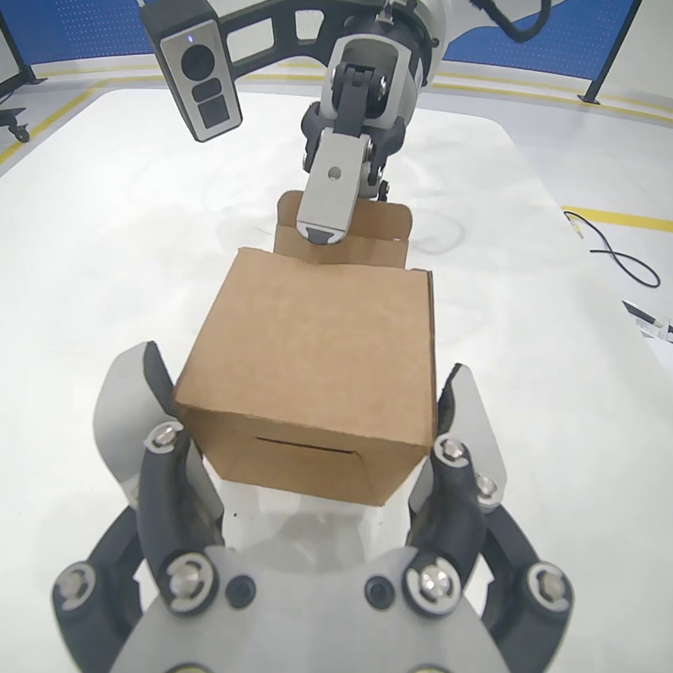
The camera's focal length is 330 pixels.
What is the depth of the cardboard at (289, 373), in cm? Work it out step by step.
Actual span ≈ 8.0 cm
Opposite edges: (187, 360), (434, 392)
Span in the image = sqrt((434 - 187)^2 + (392 - 360)^2) = 249 px
Depth = focal length * actual span / span in the image = 330 * 8.0 / 249 = 10.6 cm
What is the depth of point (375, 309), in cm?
11.5
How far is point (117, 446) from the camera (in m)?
0.088
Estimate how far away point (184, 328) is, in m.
0.215
